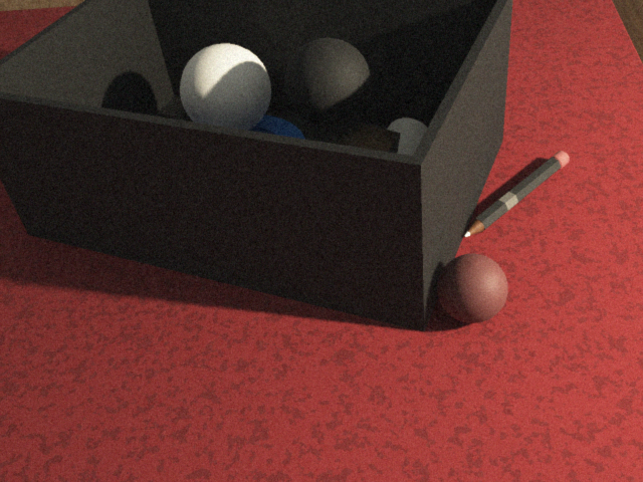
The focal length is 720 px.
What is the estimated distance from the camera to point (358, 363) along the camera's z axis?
0.41 metres

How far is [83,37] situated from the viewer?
53.1 centimetres

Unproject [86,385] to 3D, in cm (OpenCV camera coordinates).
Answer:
(-13.6, 8.3, 41.7)

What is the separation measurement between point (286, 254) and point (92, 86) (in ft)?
0.78

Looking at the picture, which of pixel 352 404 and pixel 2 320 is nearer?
pixel 352 404

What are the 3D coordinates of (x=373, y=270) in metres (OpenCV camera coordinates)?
(0.029, 0.017, 0.401)

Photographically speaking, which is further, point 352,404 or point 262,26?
point 262,26

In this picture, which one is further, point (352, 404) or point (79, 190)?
point (79, 190)

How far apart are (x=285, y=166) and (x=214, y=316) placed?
0.398ft

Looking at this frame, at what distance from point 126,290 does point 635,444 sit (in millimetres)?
313

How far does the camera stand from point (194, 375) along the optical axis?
1.358 feet

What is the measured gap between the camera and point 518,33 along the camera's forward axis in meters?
0.67

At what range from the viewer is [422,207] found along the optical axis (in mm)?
358

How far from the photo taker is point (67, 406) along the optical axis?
40.7 centimetres

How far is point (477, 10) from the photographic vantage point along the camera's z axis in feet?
1.58

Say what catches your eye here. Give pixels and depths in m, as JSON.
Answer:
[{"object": "pencil", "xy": [517, 193], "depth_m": 0.487}, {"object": "ball", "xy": [472, 288], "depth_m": 0.394}]

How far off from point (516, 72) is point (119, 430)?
0.44 meters

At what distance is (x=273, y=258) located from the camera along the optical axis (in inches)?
16.93
